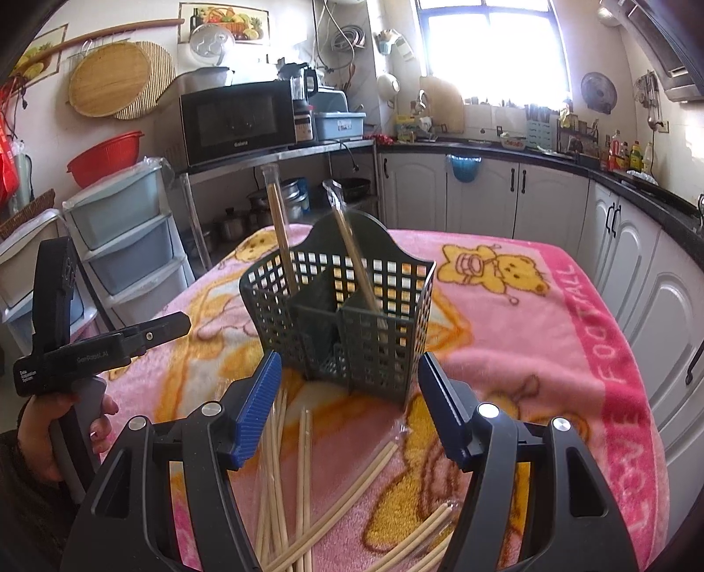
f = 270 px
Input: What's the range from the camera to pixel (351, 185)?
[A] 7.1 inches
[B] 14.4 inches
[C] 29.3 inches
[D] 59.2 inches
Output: D
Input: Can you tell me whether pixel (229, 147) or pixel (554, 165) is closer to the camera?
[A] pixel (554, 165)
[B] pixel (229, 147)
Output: B
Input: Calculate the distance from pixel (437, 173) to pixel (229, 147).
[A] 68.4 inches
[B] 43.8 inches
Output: B
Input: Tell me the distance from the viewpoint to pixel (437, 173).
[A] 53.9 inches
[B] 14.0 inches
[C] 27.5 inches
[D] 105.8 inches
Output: A
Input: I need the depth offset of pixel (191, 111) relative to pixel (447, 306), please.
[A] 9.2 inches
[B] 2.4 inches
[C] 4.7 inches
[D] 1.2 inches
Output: A
